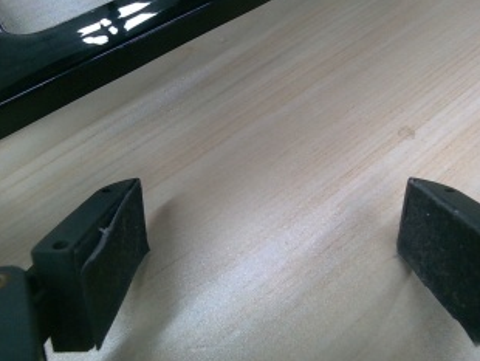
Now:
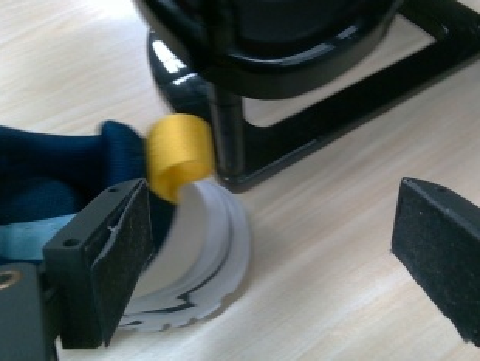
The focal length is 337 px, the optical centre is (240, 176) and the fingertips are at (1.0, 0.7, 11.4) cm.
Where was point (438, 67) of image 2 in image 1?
out of view
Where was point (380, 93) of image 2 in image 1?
out of view
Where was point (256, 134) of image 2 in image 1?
[16, 44]
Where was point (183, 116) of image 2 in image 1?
out of view
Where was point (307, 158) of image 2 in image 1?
[114, 82]
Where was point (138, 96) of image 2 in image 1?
out of view
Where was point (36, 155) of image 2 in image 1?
out of view
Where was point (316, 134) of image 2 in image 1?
[120, 42]
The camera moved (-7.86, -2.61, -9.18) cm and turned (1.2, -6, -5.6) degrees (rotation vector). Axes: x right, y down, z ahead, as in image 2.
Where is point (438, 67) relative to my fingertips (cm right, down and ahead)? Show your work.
In image 1: out of view, so can't triangulate
Depth by eye ≈ 25.9 cm
Right of the camera ≈ 15.4 cm
Down from the camera ≈ -8.5 cm
Offset = (right, down, depth) − fingertips = (15.4, -8.5, 25.9) − (1.0, 0.7, 11.4) = (14.4, -9.2, 14.5) cm
Between the fingers? no
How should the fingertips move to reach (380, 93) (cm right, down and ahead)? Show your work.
In image 1: out of view, so can't triangulate
Depth by eye ≈ 24.7 cm
Right of the camera = (x − centre x) × depth ÷ focal length = (380 − 240) × 24.7 ÷ 337 = 10.3 cm
Down from the camera = (y − centre y) × depth ÷ focal length = (93 − 176) × 24.7 ÷ 337 = -6.1 cm
Offset = (right, down, depth) − fingertips = (10.3, -6.1, 24.7) − (1.0, 0.7, 11.4) = (9.3, -6.8, 13.3) cm
Between the fingers? no
